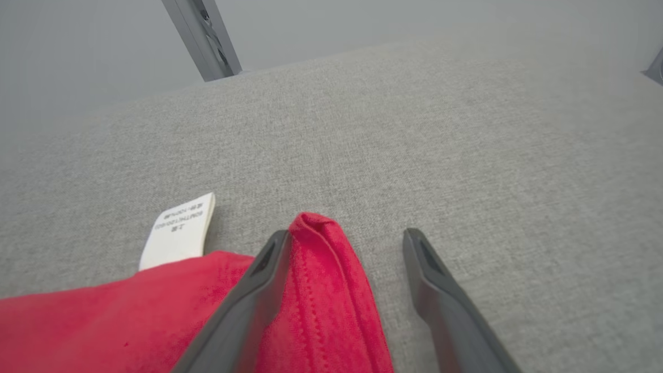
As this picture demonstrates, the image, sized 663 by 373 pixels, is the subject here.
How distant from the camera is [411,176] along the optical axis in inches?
4.85

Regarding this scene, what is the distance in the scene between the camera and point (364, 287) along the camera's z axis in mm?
89

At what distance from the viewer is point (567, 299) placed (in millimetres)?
82

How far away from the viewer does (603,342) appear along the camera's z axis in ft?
0.241

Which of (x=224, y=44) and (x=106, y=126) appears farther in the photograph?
(x=224, y=44)

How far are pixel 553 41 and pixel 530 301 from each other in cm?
22.4

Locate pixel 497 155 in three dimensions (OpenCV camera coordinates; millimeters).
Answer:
(77, -14, 126)

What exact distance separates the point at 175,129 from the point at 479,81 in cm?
19.6

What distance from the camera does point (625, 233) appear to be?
0.094 m

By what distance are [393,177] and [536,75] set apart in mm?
132

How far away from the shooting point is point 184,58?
0.480m

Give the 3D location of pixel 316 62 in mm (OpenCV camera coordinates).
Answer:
(-12, -103, 235)

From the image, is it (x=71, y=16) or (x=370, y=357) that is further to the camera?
(x=71, y=16)

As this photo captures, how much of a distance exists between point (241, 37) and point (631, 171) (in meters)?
0.521

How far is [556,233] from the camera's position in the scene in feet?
0.319

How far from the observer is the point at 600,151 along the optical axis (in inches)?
4.76

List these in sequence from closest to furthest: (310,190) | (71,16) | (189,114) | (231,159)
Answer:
1. (310,190)
2. (231,159)
3. (189,114)
4. (71,16)
